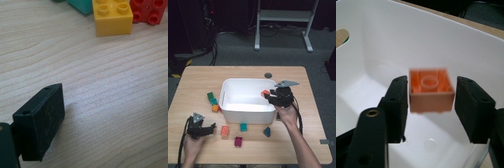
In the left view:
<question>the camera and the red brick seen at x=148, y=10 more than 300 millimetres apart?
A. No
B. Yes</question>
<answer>A. No</answer>
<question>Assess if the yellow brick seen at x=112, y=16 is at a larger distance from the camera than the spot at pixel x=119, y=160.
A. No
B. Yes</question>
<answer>B. Yes</answer>
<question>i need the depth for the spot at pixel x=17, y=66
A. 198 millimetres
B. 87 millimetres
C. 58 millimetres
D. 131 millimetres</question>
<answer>D. 131 millimetres</answer>
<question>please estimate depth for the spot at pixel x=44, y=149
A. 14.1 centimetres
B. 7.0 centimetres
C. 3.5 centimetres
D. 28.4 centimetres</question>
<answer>B. 7.0 centimetres</answer>
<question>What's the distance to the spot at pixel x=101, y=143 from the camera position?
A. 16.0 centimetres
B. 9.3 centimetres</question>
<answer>B. 9.3 centimetres</answer>
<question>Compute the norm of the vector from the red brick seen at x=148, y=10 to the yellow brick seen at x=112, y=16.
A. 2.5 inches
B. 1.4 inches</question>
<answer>B. 1.4 inches</answer>
